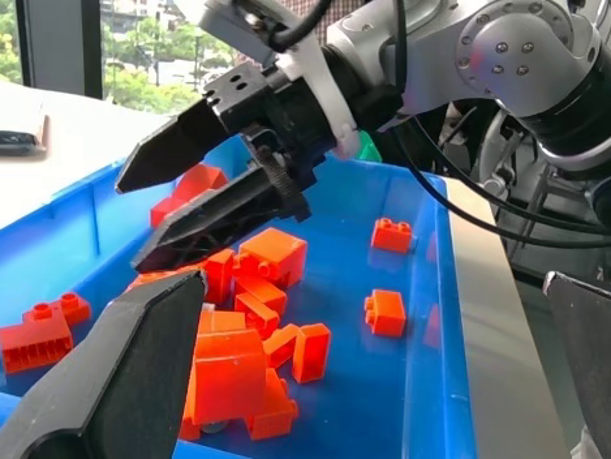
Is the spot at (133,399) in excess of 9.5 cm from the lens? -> no
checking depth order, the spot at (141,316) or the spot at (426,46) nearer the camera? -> the spot at (141,316)
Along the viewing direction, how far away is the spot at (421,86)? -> 25.5 cm
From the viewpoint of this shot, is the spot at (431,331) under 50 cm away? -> yes
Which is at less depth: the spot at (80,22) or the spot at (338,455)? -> the spot at (338,455)
